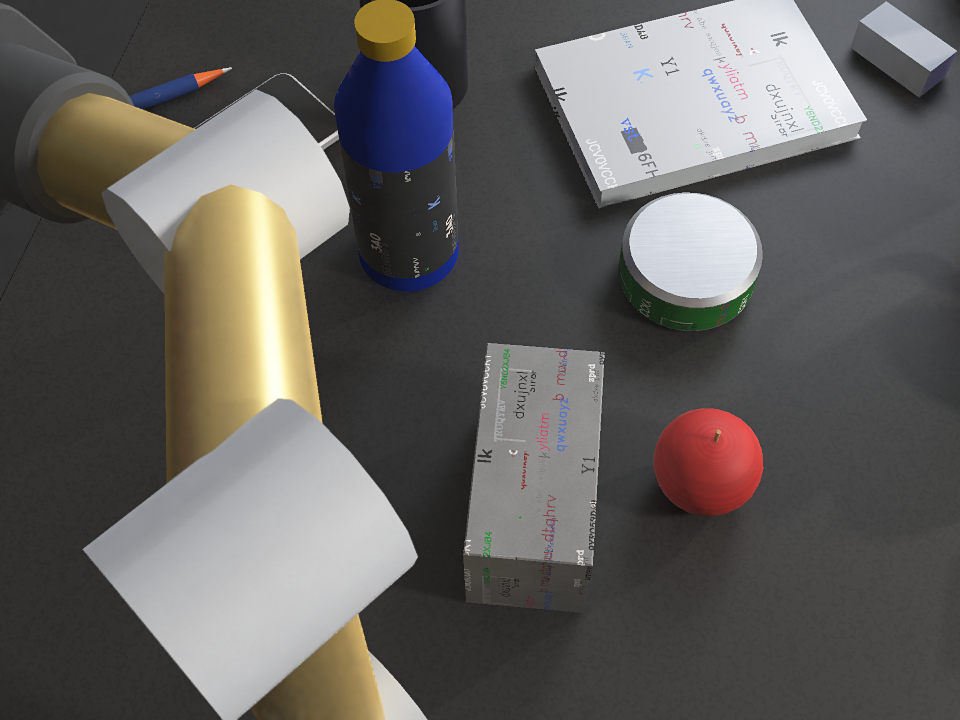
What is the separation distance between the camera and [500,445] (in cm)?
64.1

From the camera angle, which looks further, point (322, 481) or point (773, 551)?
point (773, 551)

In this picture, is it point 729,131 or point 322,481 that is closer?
point 322,481

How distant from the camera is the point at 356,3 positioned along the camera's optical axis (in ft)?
2.954

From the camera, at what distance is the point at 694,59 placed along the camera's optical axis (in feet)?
2.772

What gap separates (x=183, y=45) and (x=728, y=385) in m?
0.455

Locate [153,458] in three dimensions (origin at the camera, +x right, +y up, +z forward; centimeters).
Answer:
(-19.0, -5.7, 72.1)

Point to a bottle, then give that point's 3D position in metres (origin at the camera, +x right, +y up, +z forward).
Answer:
[398,153], at (-0.043, 0.110, 0.659)

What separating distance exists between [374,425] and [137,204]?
14.33 inches

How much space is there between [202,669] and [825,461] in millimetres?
513

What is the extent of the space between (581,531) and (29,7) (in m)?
1.494

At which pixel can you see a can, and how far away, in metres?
[689, 261], 0.743 metres

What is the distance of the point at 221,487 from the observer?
0.941 ft

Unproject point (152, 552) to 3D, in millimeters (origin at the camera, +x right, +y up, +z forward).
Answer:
(-74, -43, 278)

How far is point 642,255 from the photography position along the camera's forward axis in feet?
2.447

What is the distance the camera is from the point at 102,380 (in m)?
0.747

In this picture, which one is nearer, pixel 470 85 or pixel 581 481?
pixel 581 481

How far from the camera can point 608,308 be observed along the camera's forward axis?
0.769m

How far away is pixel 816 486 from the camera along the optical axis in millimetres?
708
